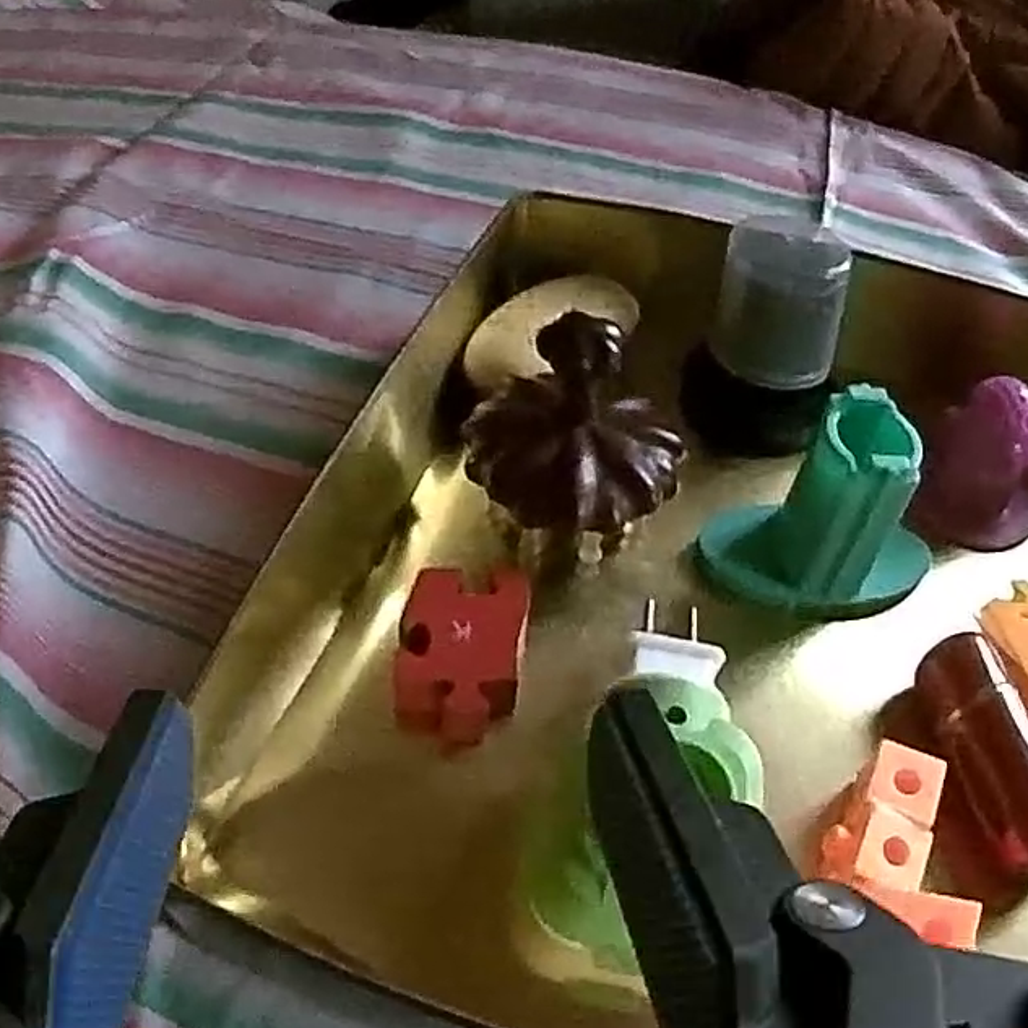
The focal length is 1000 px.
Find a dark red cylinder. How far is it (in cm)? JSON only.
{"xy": [997, 751], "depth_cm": 21.9}
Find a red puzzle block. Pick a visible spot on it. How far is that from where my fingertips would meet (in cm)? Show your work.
Where the fingertips would meet: at (390, 704), depth ≈ 13.1 cm
Red puzzle block: at (462, 653), depth ≈ 25.1 cm
Forward = object depth − fingertip depth = 25.1 − 13.1 = 12.0 cm
Right of the fingertips ≈ 1.8 cm
Down from the fingertips ≈ 1.9 cm
Distance = √(forward² + right² + down²) = √(12.0² + 1.8² + 1.9²) = 12.3 cm
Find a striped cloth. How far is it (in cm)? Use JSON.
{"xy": [23, 353], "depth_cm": 36.6}
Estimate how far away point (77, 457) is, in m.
0.34
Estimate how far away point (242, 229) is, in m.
0.45
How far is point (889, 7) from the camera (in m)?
0.48
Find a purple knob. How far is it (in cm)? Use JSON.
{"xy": [989, 450], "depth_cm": 28.2}
